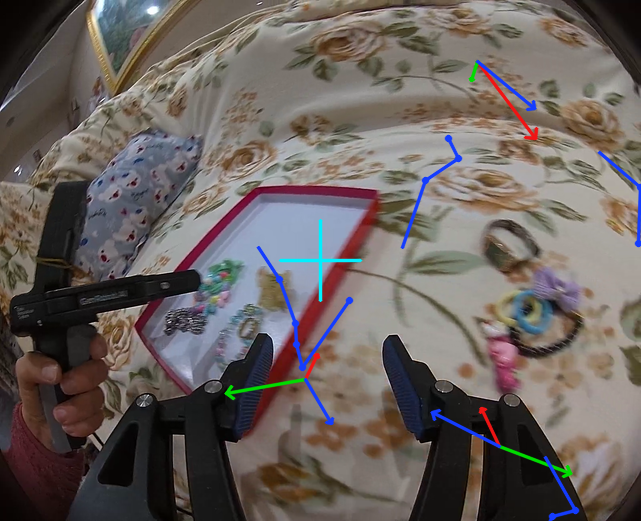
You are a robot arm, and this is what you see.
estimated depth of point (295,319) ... 0.225 m
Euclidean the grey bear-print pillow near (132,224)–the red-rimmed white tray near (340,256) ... 0.630 m
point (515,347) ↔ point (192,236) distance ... 0.528 m
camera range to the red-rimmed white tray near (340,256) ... 0.228 m
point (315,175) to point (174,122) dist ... 0.685 m
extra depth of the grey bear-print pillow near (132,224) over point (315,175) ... 0.078 m
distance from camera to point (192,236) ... 0.447 m
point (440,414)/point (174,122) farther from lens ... point (174,122)
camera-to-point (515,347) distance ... 0.129 m
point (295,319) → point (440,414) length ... 0.173 m
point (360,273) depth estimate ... 0.240 m
